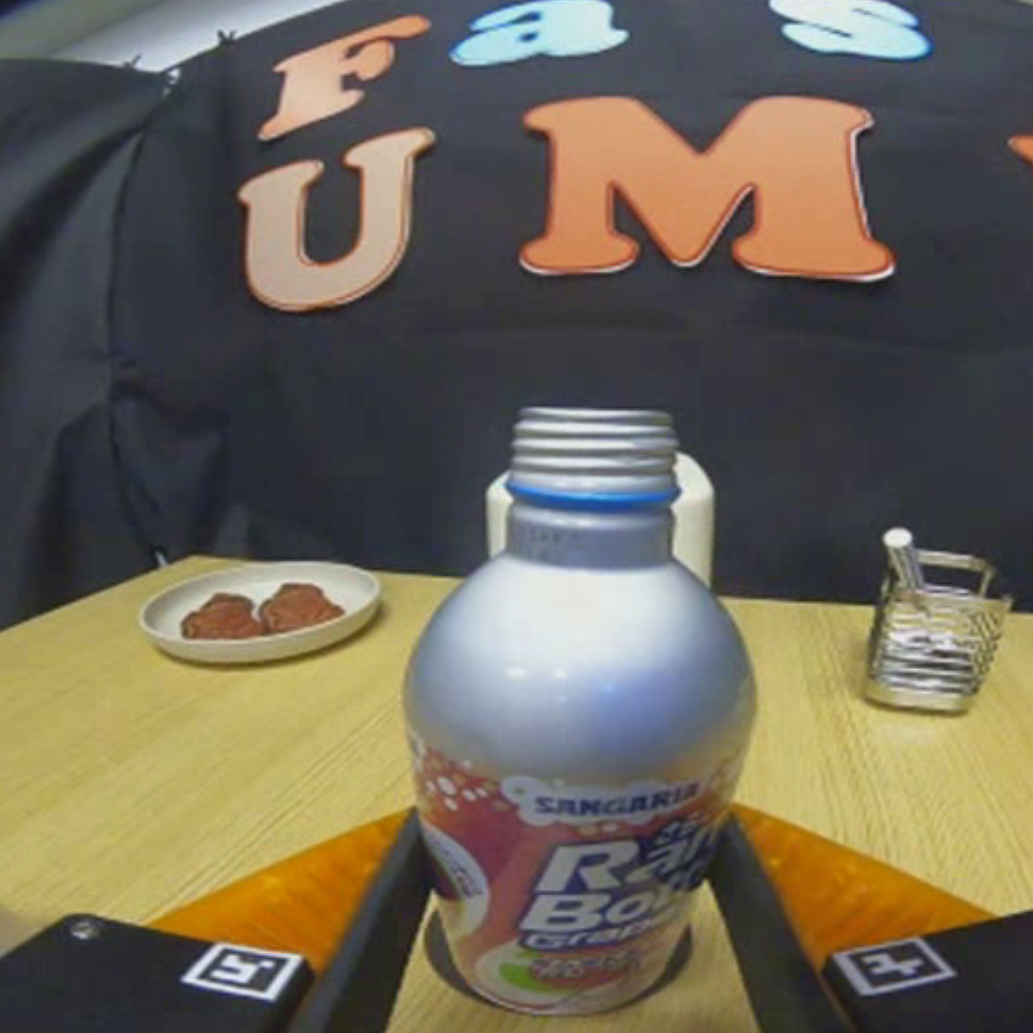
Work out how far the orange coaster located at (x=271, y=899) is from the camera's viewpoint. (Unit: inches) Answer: 3.9 inches
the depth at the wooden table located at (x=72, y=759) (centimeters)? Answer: 33.2 centimeters
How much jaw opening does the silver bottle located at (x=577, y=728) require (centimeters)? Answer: 6.0 centimeters
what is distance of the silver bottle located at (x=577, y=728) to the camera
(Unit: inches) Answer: 3.9 inches
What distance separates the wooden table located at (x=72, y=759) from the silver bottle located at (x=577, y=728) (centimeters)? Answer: 40.3 centimeters
